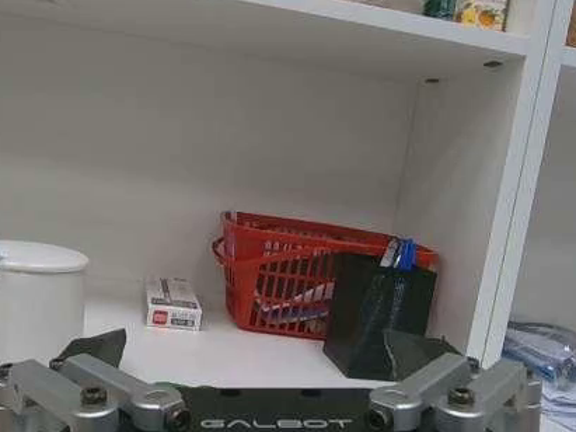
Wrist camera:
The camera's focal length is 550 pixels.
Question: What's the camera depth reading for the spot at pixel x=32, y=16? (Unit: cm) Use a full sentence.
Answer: The distance from the camera to the spot at pixel x=32, y=16 is 66.1 centimetres.

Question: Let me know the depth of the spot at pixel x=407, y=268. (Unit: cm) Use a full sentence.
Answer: The spot at pixel x=407, y=268 has a depth from the camera of 52.7 centimetres.

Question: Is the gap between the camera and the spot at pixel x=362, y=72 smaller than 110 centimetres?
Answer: yep

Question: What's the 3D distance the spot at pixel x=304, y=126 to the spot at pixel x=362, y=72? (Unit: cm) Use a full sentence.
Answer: The actual distance between the spot at pixel x=304, y=126 and the spot at pixel x=362, y=72 is close to 10.4 centimetres.

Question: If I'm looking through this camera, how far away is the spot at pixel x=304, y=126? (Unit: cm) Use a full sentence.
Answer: The spot at pixel x=304, y=126 has a depth from the camera of 76.1 centimetres.

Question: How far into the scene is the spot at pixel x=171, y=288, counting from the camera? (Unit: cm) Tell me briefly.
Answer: The spot at pixel x=171, y=288 sits 65.2 centimetres from the camera.

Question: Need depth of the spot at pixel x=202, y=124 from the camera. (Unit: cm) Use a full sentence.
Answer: Seen from the camera, the spot at pixel x=202, y=124 lies at a depth of 73.2 centimetres.

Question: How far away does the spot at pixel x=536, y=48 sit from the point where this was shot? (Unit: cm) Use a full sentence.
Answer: From where the picture was taken, the spot at pixel x=536, y=48 is about 55.7 centimetres away.

